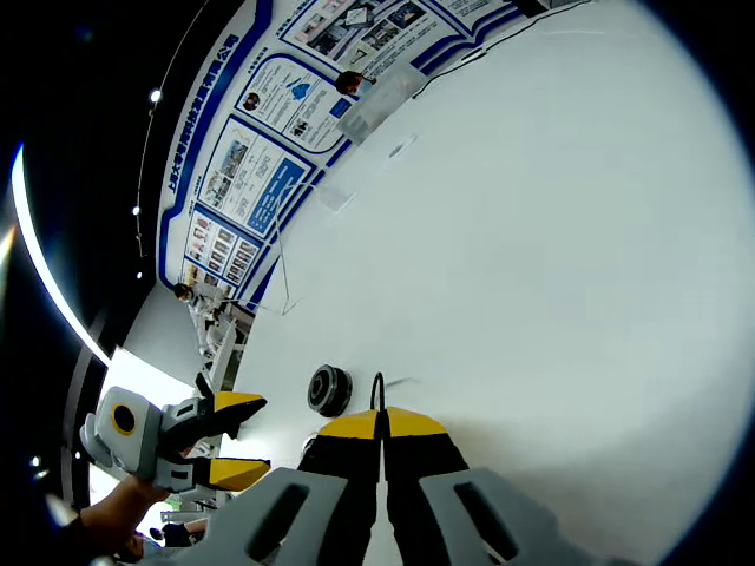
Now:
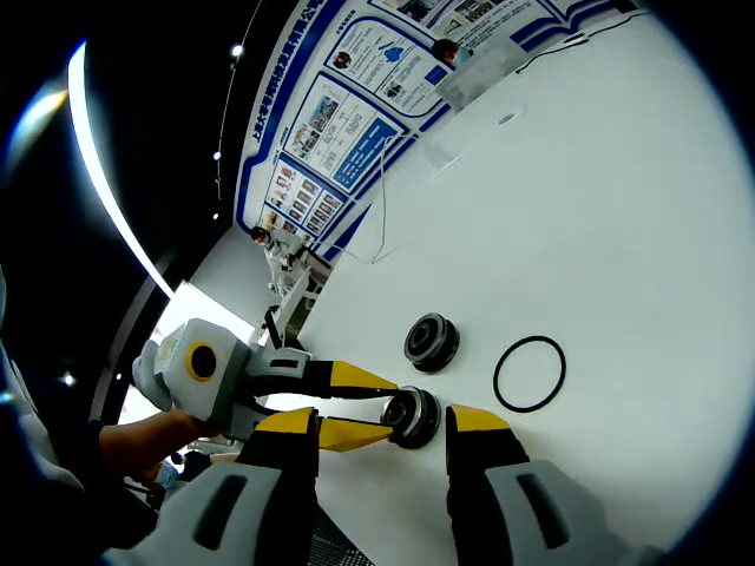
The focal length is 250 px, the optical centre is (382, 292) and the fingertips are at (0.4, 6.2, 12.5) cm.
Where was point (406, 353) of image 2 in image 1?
[309, 403]
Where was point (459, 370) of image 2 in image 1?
[355, 411]
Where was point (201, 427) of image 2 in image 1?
[148, 489]
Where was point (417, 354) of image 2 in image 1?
[317, 403]
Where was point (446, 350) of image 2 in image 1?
[341, 396]
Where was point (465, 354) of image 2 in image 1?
[359, 395]
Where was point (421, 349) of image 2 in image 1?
[319, 398]
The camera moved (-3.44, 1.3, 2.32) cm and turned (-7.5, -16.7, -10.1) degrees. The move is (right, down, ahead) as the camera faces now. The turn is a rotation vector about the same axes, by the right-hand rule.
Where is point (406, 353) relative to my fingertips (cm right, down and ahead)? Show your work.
Match in image 1: (309, 403)
Lens distortion: too large to triangulate
Depth by eye ≈ 19.1 cm
Right of the camera ≈ 1.9 cm
Down from the camera ≈ 4.8 cm
From the fingertips = (right, down, depth) - fingertips = (1.9, 4.8, 19.1) - (0.4, 6.2, 12.5) = (1.5, -1.4, 6.6) cm
Between the fingers? no
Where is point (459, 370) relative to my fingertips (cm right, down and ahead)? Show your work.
Match in image 1: (355, 411)
Lens distortion: too large to triangulate
Depth by eye ≈ 15.8 cm
Right of the camera ≈ 5.2 cm
Down from the camera ≈ 5.3 cm
From the fingertips = (right, down, depth) - fingertips = (5.2, 5.3, 15.8) - (0.4, 6.2, 12.5) = (4.8, -0.9, 3.3) cm
Between the fingers? no
